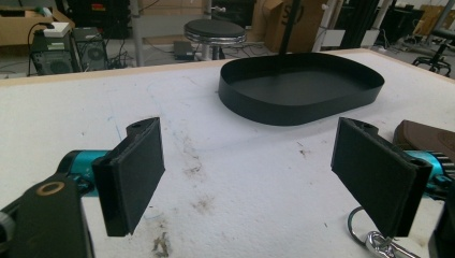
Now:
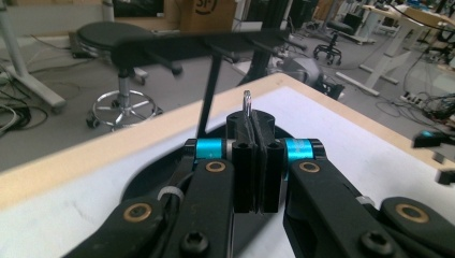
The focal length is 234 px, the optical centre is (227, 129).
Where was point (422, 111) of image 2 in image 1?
out of view
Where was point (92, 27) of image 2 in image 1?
[197, 22]
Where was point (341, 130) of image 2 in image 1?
[431, 83]
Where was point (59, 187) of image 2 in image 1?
[179, 70]
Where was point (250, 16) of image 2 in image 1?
[337, 25]
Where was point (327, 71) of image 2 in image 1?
hidden
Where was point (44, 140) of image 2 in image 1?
hidden
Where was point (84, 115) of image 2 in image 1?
hidden
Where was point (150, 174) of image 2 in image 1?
[242, 70]
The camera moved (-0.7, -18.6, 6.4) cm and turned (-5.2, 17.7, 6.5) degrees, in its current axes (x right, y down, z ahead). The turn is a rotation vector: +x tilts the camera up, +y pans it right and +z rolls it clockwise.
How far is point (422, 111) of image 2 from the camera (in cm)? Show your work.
Same point in image 1: out of view, so can't triangulate
Depth by eye ≈ 237.3 cm
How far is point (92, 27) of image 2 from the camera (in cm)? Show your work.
Same point in image 1: (197, 22)
Lens distortion: small
Without the rotation = (197, 22) rotated by (5.2, -17.7, -6.5) degrees = (98, -9)
Disparity in y = -9 − 27 = -36 px
Pixels from centre = -9 − 129 = -138 px
Depth = (focal length × move down − pixels from centre × move ahead) ÷ disparity = (234 × (-18.6) − (-138) × 6.4) ÷ (-36) = (-4352.4 − (-883.2)) ÷ (-36) = -3469.2 ÷ (-36) = 96.4 cm
